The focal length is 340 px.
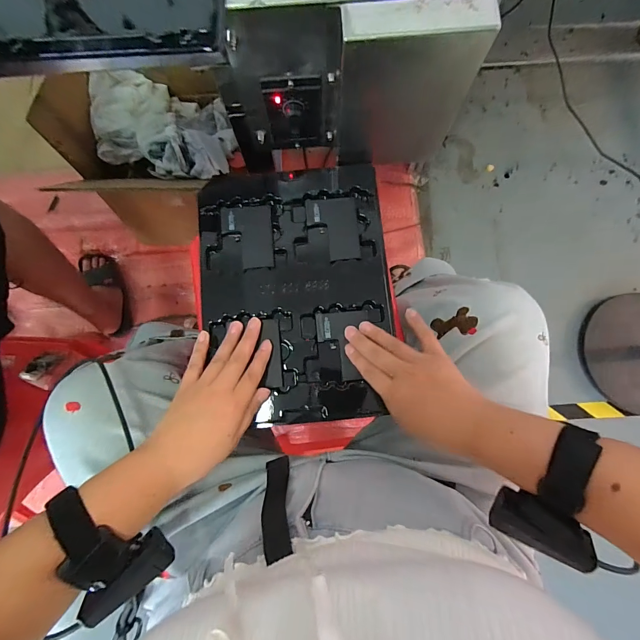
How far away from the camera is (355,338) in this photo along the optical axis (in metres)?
0.375

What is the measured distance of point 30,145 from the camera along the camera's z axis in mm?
1366

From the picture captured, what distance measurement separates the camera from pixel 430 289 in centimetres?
52.8

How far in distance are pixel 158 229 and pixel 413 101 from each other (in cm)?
77.8

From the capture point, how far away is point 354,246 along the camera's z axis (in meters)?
0.401

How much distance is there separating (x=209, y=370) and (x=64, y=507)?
0.152 metres

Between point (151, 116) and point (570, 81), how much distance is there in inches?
50.29

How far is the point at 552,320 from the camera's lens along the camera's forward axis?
103.3cm

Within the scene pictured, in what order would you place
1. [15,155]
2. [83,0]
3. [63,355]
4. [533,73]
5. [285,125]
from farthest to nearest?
[15,155] → [533,73] → [63,355] → [285,125] → [83,0]

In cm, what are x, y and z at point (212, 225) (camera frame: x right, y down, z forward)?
(-13.0, -11.4, 41.2)

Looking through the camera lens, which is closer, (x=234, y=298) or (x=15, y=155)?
(x=234, y=298)

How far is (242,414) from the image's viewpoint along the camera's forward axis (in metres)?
0.333

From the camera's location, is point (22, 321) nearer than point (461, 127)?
Yes

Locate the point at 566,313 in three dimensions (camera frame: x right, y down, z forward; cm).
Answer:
(74.2, -1.9, 103.0)

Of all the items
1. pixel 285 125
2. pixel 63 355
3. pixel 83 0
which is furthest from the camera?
pixel 63 355

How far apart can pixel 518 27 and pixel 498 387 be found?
1414 mm

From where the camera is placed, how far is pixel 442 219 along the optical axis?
1.123m

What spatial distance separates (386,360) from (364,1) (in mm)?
301

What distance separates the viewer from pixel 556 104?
111.7 cm

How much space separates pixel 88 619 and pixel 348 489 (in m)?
0.226

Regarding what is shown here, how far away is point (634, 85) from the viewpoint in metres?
1.081

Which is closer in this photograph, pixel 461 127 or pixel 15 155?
pixel 461 127

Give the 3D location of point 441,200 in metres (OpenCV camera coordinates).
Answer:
(0.396, -0.390, 1.117)
